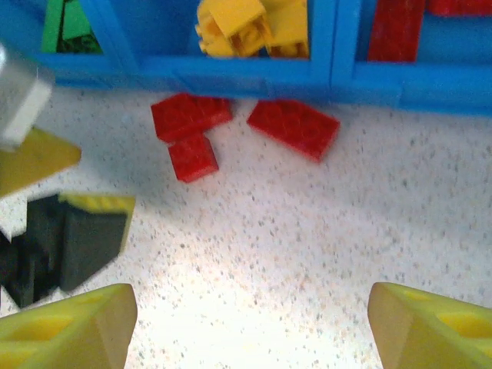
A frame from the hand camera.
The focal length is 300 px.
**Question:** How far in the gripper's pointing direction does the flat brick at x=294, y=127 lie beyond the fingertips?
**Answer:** Roughly 0.154 metres.

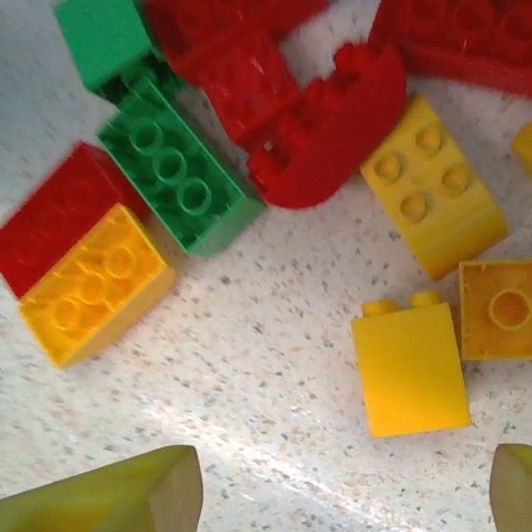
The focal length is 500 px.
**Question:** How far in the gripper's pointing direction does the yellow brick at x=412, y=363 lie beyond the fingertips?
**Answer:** Roughly 0.060 metres.

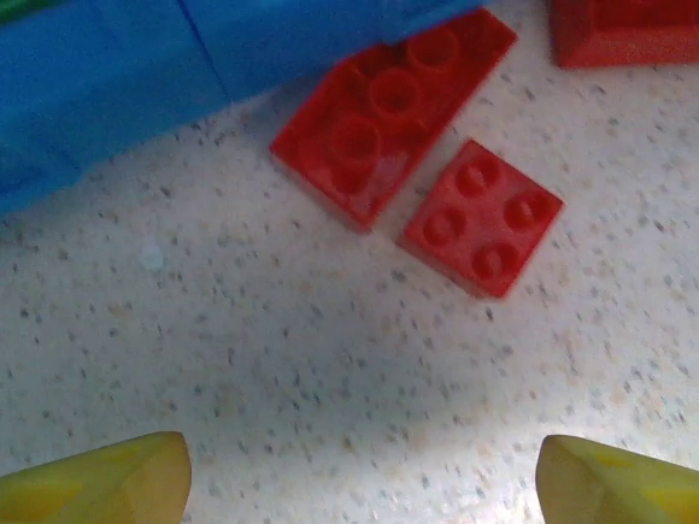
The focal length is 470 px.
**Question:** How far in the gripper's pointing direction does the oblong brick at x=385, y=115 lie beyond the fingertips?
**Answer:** Roughly 0.058 metres.

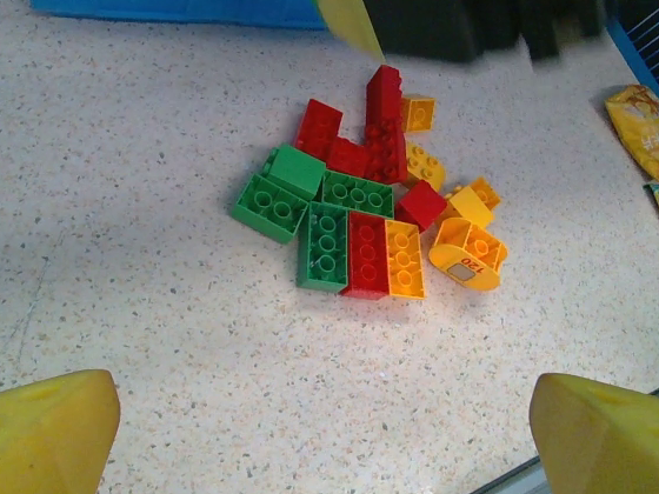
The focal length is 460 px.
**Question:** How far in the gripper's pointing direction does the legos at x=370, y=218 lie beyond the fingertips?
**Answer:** Roughly 0.260 metres.

